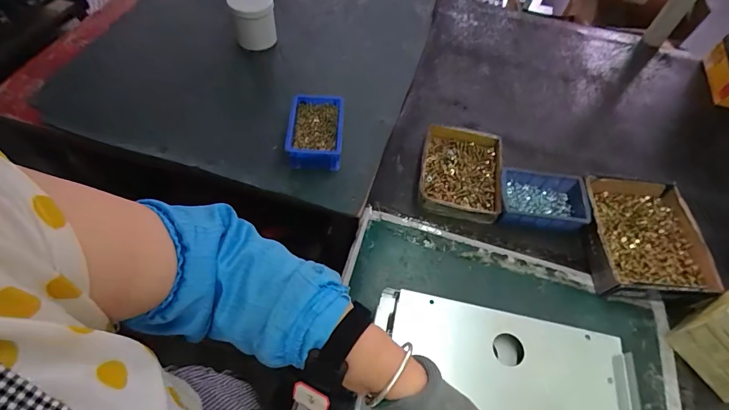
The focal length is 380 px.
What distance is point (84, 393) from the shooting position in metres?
0.203

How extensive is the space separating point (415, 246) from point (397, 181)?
136 millimetres

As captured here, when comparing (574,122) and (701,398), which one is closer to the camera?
(701,398)

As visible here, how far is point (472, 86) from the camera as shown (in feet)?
2.920

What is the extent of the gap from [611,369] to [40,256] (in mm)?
517

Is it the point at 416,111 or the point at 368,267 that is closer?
the point at 368,267

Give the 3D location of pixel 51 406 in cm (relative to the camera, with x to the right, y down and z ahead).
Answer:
(-14.5, 9.3, 17.8)

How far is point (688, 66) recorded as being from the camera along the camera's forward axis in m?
0.998

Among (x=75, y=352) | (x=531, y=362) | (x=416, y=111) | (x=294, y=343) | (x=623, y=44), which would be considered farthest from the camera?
(x=623, y=44)

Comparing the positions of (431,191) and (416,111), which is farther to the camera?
(416,111)

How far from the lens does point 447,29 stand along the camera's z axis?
1.011 meters

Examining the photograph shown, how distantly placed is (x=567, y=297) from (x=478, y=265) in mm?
145

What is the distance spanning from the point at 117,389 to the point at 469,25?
42.76 inches

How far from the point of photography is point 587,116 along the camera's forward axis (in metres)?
0.883

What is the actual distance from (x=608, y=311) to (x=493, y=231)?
0.207 m

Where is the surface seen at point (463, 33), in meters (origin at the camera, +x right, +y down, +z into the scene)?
(0.262, -0.454, 1.018)

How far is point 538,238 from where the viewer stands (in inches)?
25.53

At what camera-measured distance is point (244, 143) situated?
850 mm

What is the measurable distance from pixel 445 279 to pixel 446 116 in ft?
1.229

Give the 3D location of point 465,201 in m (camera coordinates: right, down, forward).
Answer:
(0.177, -0.007, 0.671)

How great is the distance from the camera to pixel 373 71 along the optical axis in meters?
0.967

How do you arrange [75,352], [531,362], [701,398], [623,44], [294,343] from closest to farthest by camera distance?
[75,352], [294,343], [531,362], [701,398], [623,44]

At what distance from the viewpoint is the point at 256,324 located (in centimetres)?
32.6
